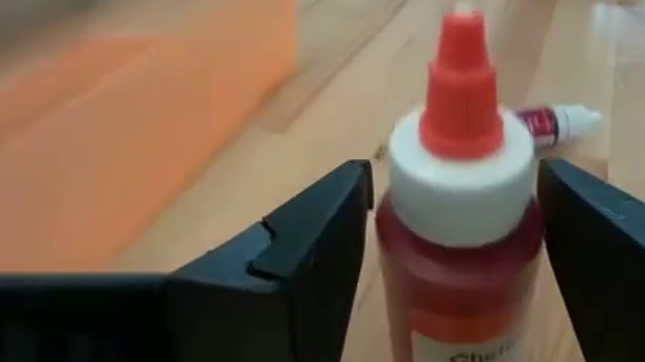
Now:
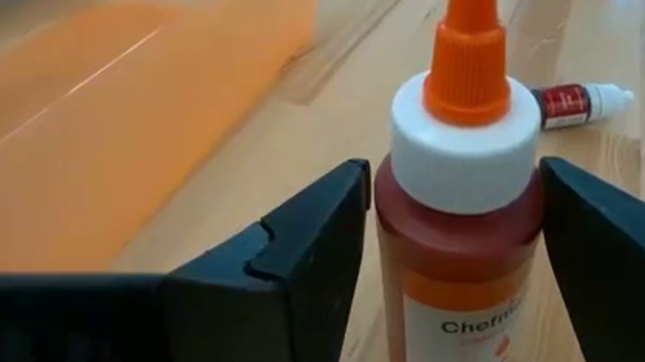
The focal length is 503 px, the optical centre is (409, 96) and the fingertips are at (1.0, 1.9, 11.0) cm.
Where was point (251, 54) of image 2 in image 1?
[229, 86]
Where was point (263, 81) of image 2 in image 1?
[244, 110]
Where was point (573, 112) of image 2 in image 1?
[539, 134]
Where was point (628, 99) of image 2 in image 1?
[596, 120]
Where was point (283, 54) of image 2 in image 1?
[263, 85]
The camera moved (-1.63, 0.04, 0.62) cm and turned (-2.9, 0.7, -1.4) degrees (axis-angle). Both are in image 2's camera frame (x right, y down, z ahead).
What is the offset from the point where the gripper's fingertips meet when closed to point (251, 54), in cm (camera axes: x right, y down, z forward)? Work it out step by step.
Same point in image 1: (229, 86)
Lens distortion: small
Corrected for the turn = (229, 86) rotated by (2.9, -0.7, 1.4) degrees = (222, 56)
Shift in x = 222 - 251 = -29 px
Pixels from centre = 222 - 409 = -187 px
Depth = (focal length * move right - pixels from centre * move ahead) / shift = (503 * (-1.63) - (-187) * 0.62) / (-29) = (-819.89 - (-115.94)) / (-29) = -703.95 / (-29) = 24.3 cm
Right of the camera = (x - centre x) * depth / focal length = (251 - 409) * 24.3 / 503 = -7.6 cm
Down from the camera = (y - centre y) * depth / focal length = (54 - 96) * 24.3 / 503 = -2.0 cm
From the fingertips = (right, down, depth) - fingertips = (-7.6, -2.0, 24.3) - (1.0, 1.9, 11.0) = (-8.6, -3.9, 13.3) cm
Would the fingertips close on that exact spot? no
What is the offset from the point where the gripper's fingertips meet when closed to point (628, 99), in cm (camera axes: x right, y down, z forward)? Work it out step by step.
Same point in image 1: (596, 120)
Lens distortion: small
Corrected for the turn = (596, 120) rotated by (2.9, -0.7, 1.4) degrees = (588, 99)
Shift in x = 588 - 628 = -40 px
Pixels from centre = 588 - 409 = 179 px
Depth = (focal length * move right - pixels from centre * move ahead) / shift = (503 * (-1.63) - 179 * 0.62) / (-40) = (-819.89 - 110.98) / (-40) = -930.87 / (-40) = 23.3 cm
Right of the camera = (x - centre x) * depth / focal length = (628 - 409) * 23.3 / 503 = 10.1 cm
Down from the camera = (y - centre y) * depth / focal length = (99 - 96) * 23.3 / 503 = 0.1 cm
From the fingertips = (right, down, depth) - fingertips = (10.1, 0.1, 23.3) - (1.0, 1.9, 11.0) = (9.1, -1.8, 12.3) cm
Would the fingertips close on that exact spot? no
